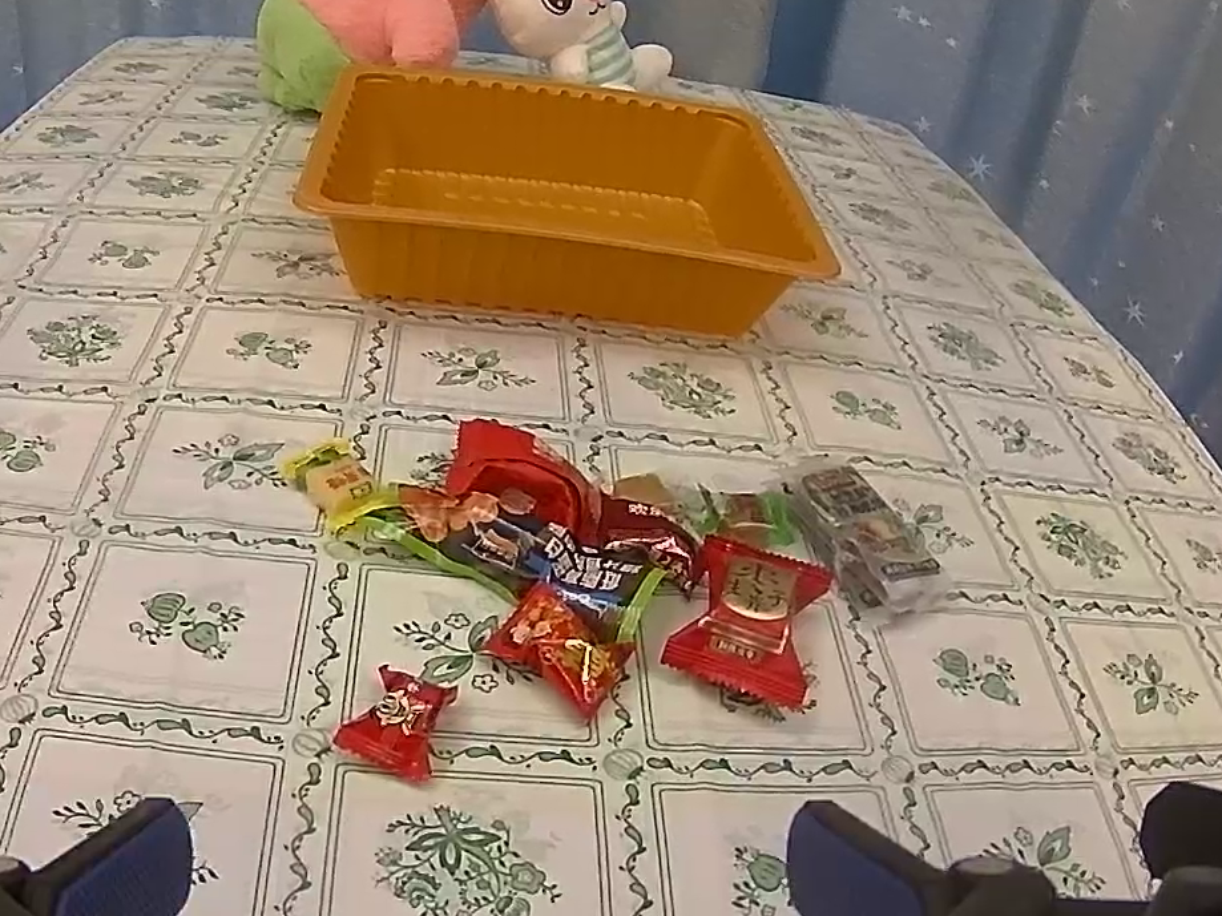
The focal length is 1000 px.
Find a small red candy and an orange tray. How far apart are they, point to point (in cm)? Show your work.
Small red candy: pixel (388, 734), depth ≈ 30.5 cm
Orange tray: pixel (463, 188), depth ≈ 60.4 cm
Gap across the image ≈ 29.6 cm
Depth gap = 60.4 - 30.5 = 29.9 cm
Straight-line distance = √(gap across the image² + depth gap²) = √(29.6² + 29.9²) = 42.1 cm
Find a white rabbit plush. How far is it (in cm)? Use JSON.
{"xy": [559, 13], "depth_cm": 64.7}
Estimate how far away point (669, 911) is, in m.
0.285
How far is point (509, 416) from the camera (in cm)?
44.8
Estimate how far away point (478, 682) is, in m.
0.339
